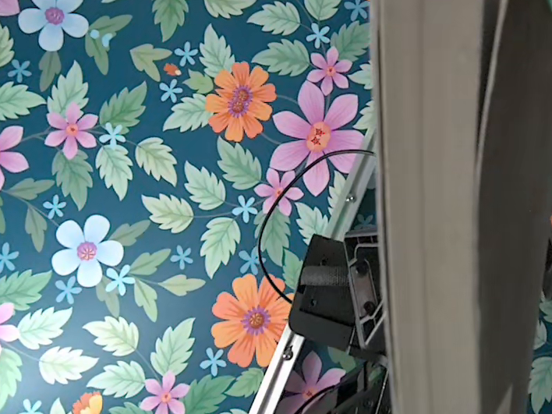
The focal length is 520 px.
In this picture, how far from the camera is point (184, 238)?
I'd say 0.795 meters.
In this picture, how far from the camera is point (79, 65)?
I'd say 0.808 meters.
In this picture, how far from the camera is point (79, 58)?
I'd say 0.808 meters.
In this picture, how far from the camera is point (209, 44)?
I'd say 0.779 meters.
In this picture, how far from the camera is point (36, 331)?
I'd say 0.831 meters.
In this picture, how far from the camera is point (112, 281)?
I'd say 0.813 meters.
